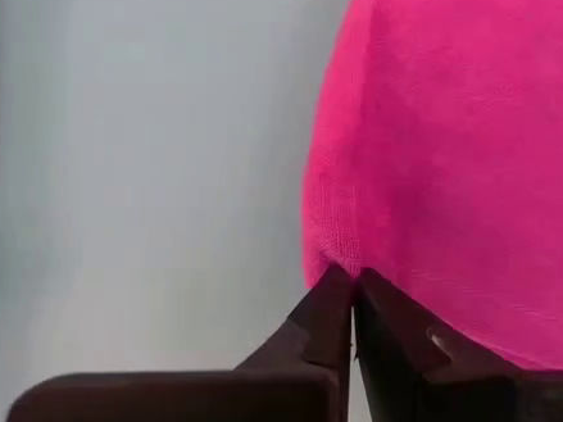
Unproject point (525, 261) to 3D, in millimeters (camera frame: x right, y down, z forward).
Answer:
(72, 15, 118)

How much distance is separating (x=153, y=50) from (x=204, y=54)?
0.064 feet

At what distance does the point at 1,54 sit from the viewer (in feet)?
0.524

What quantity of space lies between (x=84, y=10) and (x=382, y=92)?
0.367 ft

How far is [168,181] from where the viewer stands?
0.488 feet

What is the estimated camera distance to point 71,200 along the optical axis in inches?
6.33

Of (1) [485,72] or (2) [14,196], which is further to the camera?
(2) [14,196]

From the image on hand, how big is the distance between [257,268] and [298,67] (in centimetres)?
6.7

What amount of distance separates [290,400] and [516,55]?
120 millimetres

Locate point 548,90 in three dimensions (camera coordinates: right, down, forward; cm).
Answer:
(7.7, -3.5, 11.3)

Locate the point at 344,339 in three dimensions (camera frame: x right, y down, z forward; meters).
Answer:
(0.011, 0.022, 0.070)

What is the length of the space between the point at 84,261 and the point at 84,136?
1.82 inches

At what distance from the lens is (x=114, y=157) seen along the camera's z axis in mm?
155

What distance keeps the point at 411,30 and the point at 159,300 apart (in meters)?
0.122

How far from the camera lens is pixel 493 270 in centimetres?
12.0

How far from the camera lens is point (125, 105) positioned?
15.2 centimetres

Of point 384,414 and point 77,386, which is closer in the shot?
point 77,386

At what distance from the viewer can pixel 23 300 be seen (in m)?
0.168

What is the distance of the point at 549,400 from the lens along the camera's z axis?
3.4 cm

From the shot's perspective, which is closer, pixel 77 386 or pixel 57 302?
pixel 77 386

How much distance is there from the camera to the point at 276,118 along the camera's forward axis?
137mm

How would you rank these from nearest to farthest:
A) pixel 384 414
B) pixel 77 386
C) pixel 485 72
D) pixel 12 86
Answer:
pixel 77 386 → pixel 384 414 → pixel 485 72 → pixel 12 86

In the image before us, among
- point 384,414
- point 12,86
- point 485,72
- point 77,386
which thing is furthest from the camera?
point 12,86
